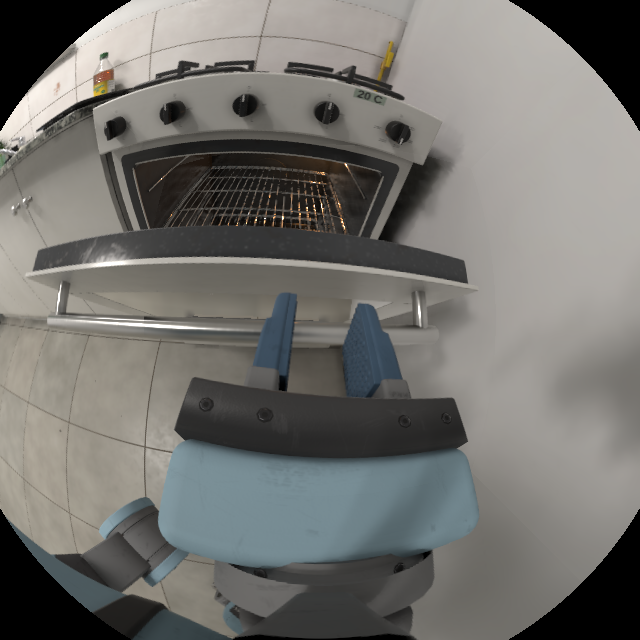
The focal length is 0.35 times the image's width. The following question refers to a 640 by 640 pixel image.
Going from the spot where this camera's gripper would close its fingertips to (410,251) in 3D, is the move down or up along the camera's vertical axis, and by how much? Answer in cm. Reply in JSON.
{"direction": "up", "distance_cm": 7.3}

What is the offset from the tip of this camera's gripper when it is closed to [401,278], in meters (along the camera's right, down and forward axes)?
(0.076, -0.041, 0.068)

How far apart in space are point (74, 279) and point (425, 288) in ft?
1.37

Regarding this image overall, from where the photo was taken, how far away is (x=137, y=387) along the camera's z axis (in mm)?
675

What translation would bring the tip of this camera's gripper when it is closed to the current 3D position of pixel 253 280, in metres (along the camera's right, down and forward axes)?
(-0.066, -0.040, 0.078)

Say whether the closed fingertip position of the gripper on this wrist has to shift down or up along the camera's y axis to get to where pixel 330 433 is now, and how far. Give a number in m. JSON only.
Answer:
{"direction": "down", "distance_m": 0.030}

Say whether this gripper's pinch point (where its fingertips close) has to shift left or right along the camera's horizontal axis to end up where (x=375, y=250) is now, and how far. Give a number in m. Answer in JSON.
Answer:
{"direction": "right", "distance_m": 0.051}

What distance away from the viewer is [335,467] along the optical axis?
50 millimetres

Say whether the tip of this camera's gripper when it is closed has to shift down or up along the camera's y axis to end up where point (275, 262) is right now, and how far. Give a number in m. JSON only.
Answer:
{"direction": "up", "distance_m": 0.048}

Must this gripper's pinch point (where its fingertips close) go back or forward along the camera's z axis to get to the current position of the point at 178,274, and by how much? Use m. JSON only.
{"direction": "forward", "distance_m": 0.048}

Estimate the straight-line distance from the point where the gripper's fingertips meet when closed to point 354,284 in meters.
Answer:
0.10

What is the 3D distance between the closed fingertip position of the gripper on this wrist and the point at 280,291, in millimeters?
133

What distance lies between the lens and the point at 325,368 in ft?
3.00

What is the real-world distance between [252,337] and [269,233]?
92 millimetres

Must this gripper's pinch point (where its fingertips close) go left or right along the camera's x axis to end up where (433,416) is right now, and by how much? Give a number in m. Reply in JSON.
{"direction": "right", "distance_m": 0.038}

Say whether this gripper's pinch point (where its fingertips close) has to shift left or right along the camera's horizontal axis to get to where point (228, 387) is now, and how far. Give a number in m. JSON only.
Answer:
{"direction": "left", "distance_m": 0.029}

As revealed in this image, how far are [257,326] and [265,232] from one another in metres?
0.08

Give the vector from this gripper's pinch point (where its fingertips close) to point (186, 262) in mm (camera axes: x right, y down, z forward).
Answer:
(-110, -49, 25)

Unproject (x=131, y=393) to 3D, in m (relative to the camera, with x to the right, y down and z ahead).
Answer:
(-0.774, 0.302, 0.654)

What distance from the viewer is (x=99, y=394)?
59.4cm
